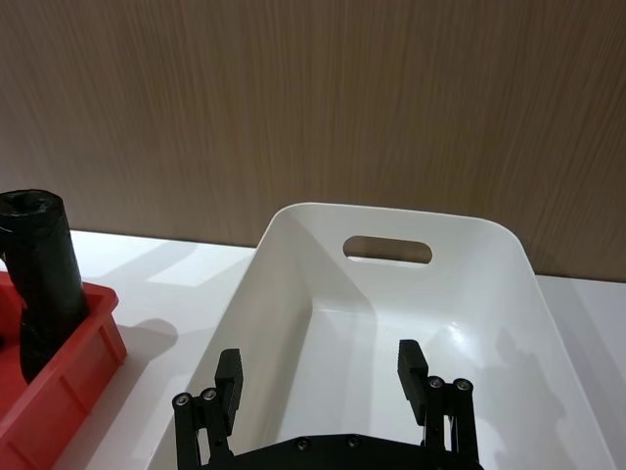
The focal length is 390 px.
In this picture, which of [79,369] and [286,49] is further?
[286,49]

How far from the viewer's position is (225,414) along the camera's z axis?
0.450 feet

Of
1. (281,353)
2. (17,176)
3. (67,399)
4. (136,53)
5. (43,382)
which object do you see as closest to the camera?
(43,382)

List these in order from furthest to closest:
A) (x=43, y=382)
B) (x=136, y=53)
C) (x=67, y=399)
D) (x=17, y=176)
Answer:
(x=17, y=176), (x=136, y=53), (x=67, y=399), (x=43, y=382)

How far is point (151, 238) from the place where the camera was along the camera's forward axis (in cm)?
50.6

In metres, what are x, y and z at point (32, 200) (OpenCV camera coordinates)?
(-0.191, -0.024, 0.261)

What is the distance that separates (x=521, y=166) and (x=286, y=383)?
299mm

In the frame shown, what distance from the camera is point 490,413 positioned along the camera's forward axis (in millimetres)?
291

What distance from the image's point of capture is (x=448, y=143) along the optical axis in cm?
36.9

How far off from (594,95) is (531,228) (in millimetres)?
139

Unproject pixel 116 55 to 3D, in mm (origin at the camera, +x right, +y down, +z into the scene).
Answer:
(-190, -176, 372)

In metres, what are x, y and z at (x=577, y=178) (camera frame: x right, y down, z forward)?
(0.256, -0.055, 0.367)

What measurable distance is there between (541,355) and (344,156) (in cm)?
24.8

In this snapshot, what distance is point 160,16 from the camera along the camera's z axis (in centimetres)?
34.5

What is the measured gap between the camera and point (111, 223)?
0.504 metres

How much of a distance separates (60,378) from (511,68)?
1.393 feet

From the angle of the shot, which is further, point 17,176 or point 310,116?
point 17,176

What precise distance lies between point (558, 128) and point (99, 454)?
0.463 meters

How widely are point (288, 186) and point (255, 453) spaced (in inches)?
13.27

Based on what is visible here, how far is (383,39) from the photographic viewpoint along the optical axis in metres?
0.326

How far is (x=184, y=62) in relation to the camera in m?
0.366

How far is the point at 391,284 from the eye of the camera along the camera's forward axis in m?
0.374

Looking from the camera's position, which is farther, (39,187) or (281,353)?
(39,187)
